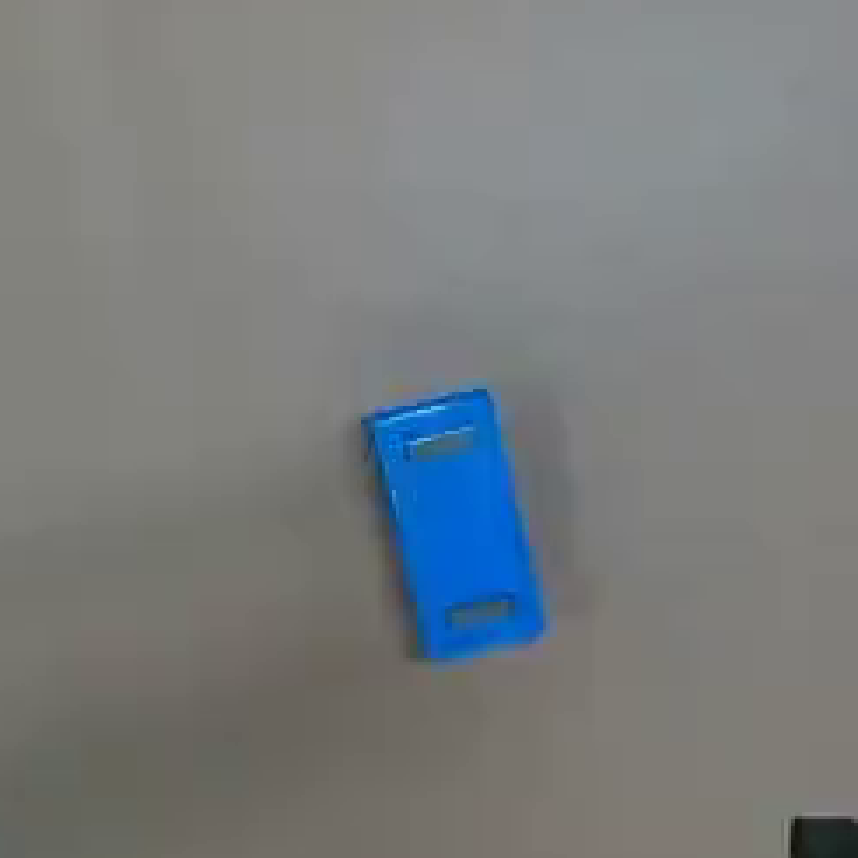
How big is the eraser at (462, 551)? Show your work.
Real span ≈ 10.9 cm
Opposite edges: (428, 401), (486, 653)
Apparent span = √((486 − 428)² + (653 − 401)²) = 259 px
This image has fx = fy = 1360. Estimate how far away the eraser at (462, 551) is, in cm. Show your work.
Depth = focal length × real span / apparent span = 1360 × 10.9 / 259 = 57.2 cm
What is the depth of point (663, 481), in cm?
59.7
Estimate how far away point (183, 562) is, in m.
0.592
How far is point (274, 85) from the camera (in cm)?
58.2
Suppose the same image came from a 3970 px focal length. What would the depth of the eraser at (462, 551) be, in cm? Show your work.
Depth = focal length × real span / apparent span = 3970 × 10.9 / 259 = 167.1 cm
